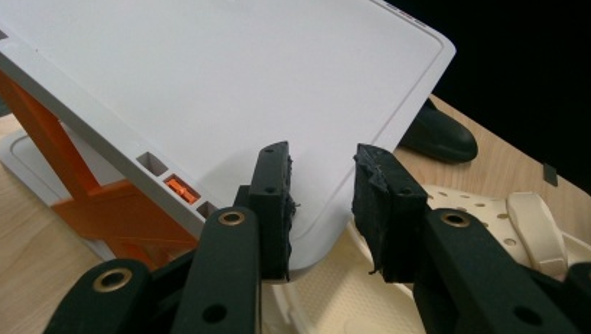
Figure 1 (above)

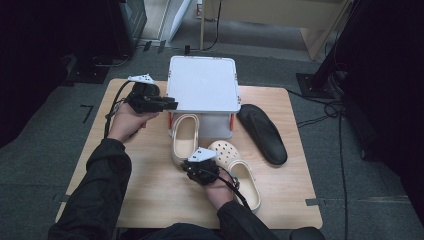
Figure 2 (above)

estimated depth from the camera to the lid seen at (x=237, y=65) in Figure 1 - 5.9 inches.
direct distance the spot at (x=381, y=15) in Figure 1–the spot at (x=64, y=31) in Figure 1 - 8.3 inches.
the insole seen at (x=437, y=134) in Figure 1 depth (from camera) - 16.1 inches.
